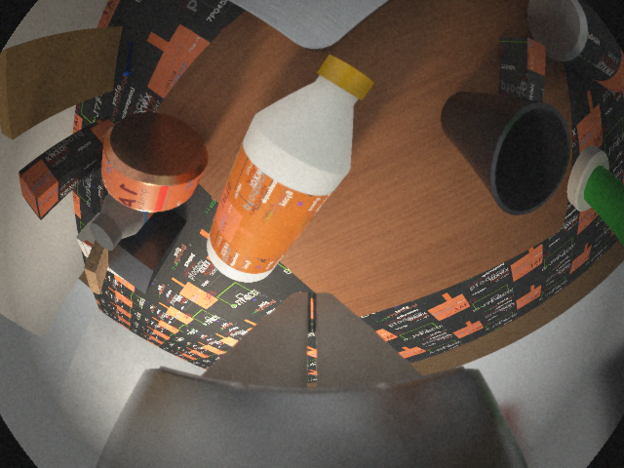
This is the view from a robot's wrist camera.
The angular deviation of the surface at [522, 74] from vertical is 1°.
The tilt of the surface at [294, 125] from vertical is 53°.
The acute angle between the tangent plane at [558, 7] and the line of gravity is 0°.
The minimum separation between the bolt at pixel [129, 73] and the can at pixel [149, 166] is 5.0 cm.
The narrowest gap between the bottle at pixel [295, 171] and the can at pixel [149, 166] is 2.0 cm.
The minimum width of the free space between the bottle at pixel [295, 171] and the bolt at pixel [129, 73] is 14.3 cm.
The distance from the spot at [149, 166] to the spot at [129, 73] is 11.8 cm.
